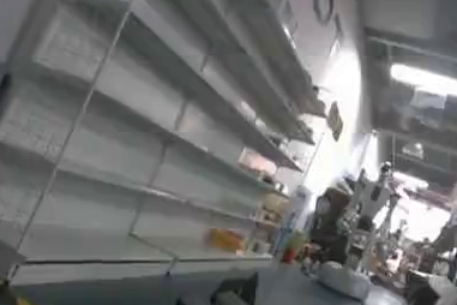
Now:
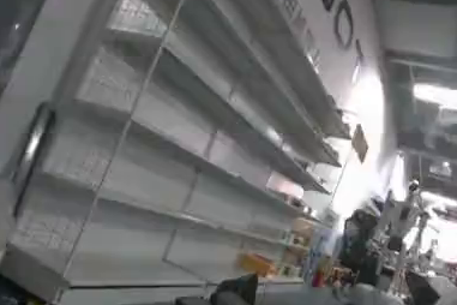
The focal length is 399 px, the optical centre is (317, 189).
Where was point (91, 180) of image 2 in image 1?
[50, 151]
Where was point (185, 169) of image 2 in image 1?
[152, 142]
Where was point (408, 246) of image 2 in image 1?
[377, 226]
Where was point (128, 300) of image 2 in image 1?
[90, 276]
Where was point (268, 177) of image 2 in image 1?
[240, 152]
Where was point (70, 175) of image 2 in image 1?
[26, 145]
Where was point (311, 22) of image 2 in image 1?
out of view
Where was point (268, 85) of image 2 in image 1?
[242, 58]
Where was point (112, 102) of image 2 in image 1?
[73, 68]
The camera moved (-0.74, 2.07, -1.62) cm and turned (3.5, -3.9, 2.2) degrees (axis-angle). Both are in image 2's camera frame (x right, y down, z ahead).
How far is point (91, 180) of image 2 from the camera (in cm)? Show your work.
In image 1: (50, 151)
Lens distortion: small
With the camera's turn undone = (50, 151) rotated by (-3.5, 3.9, -2.2) degrees = (88, 186)
Parallax in y = 186 − 180 = 6 px, too small to triangulate
Estimated depth ≈ 177.1 cm
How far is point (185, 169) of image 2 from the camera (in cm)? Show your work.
In image 1: (152, 142)
Lens distortion: small
With the camera's turn undone = (152, 142) rotated by (-3.5, 3.9, -2.2) degrees = (183, 173)
Parallax in y = 173 − 169 = 4 px, too small to triangulate
Estimated depth ≈ 250.9 cm
